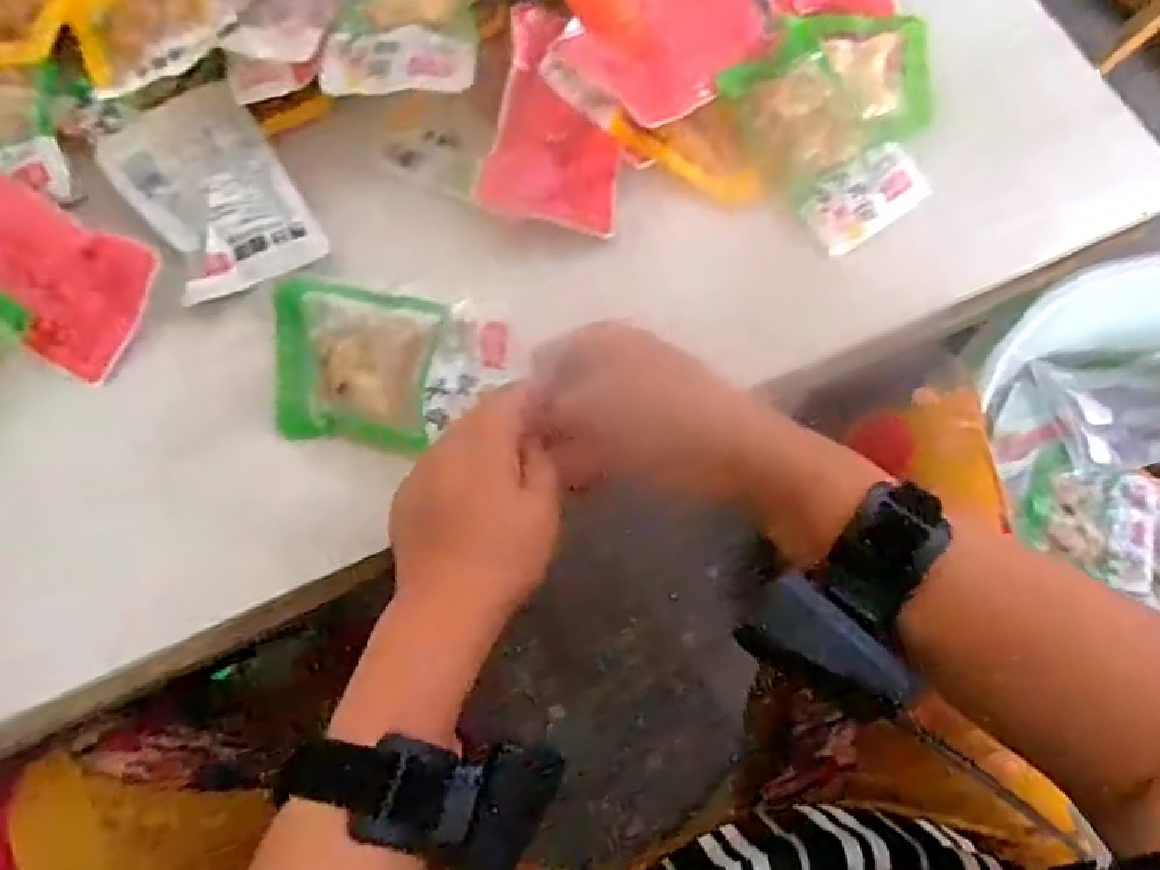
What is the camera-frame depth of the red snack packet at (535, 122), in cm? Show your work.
Opposite edges: (556, 13), (514, 220)
Real size across the view ≈ 12.0 cm
Size in the image = √((556 - 514)² + (220 - 13)²) = 211 px
Focal length ≈ 830 px
Depth = focal length × real size / size in the image = 830 × 12.0 / 211 = 47.2 cm
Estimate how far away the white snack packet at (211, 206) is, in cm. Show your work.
Opposite edges: (152, 107), (261, 284)
Real size across the view ≈ 11.4 cm
Size in the image = √((261 - 152)² + (284 - 107)²) = 208 px
Depth = focal length × real size / size in the image = 830 × 11.4 / 208 = 45.5 cm
